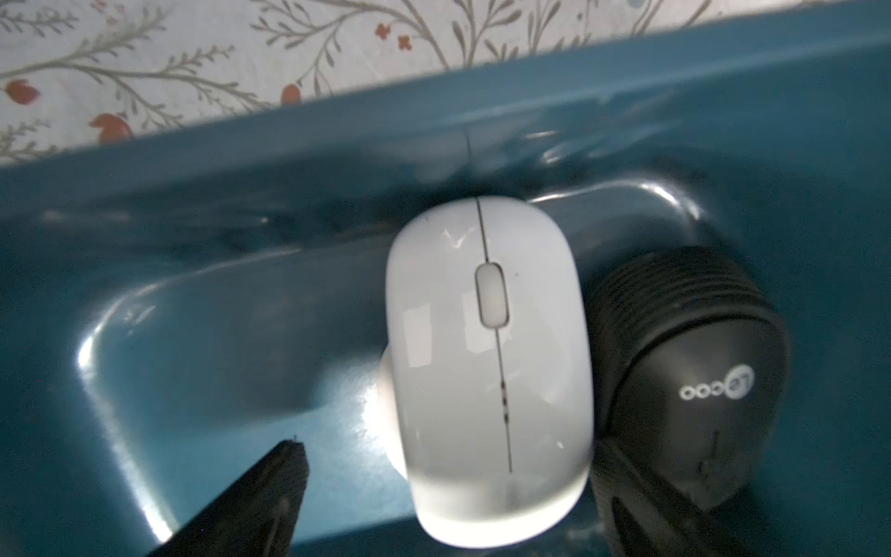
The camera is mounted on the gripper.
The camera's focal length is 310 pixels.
Verify: TCP axis passes within 3 cm of the white mouse.
(1) No (2) Yes
=> 1
what sideways move puts the gripper in line with the dark teal storage box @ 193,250?
(1) left: 8 cm (2) right: 8 cm
=> 1
Homework: in the wrist camera image, how far above or below the gripper axis is the dark teal storage box?
(1) up: 5 cm (2) down: 5 cm
=> 1
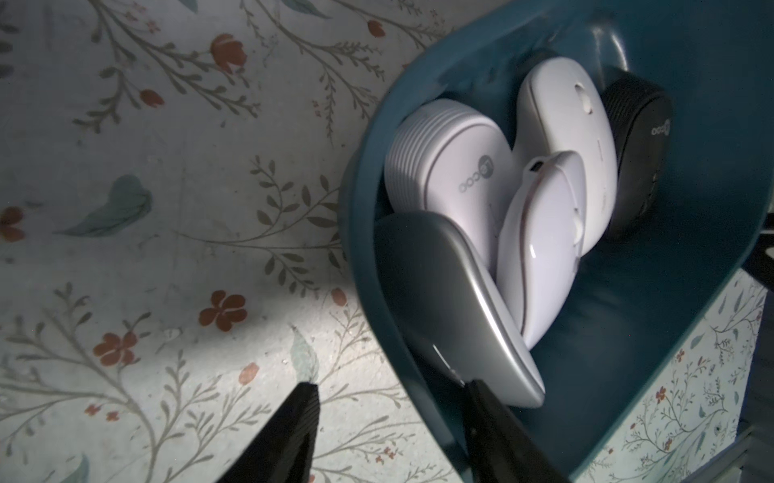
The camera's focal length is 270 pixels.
Verify: TCP axis passes within 4 cm of the small white mouse @ 541,235.
(1) No (2) Yes
=> 1
what sideways move puts the gripper in line with the dark teal storage box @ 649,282?
(1) left: 16 cm (2) right: 16 cm
=> 2
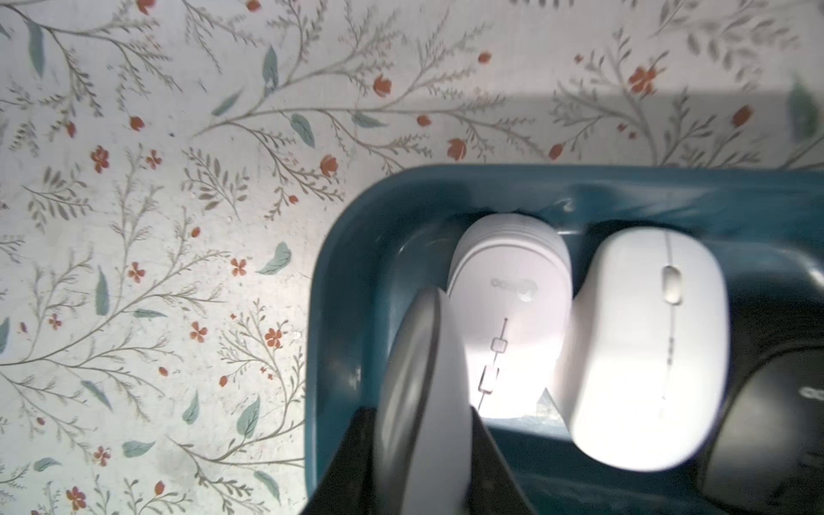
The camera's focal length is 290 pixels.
what sideways move puts the gripper in line with the small white mouse @ 639,378?
(1) right: 10 cm (2) left: 10 cm
=> 1
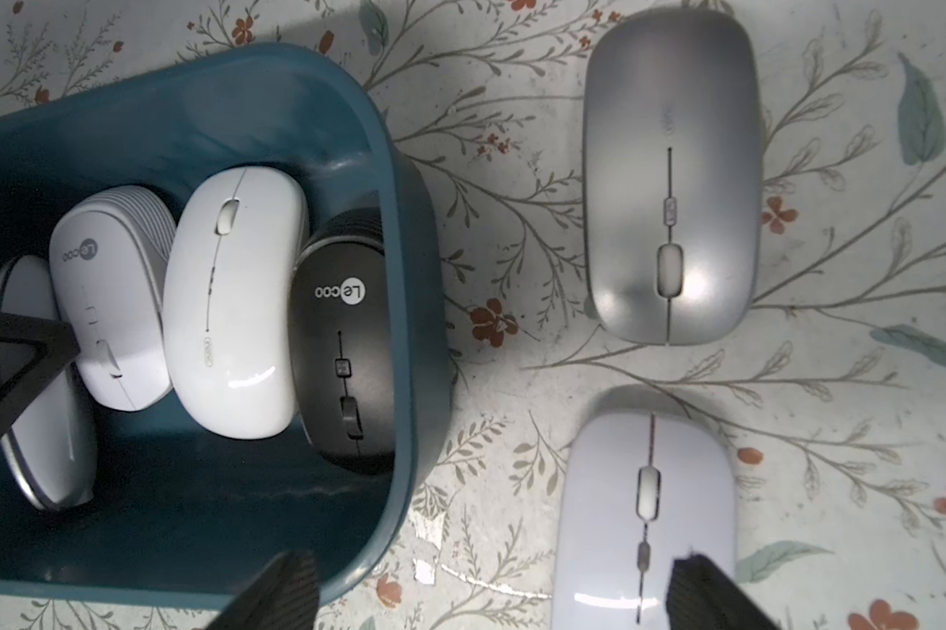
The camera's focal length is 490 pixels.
what sideways move puts the gripper in line with the white mouse @ 241,230?
(1) left: 10 cm (2) right: 10 cm
=> 1
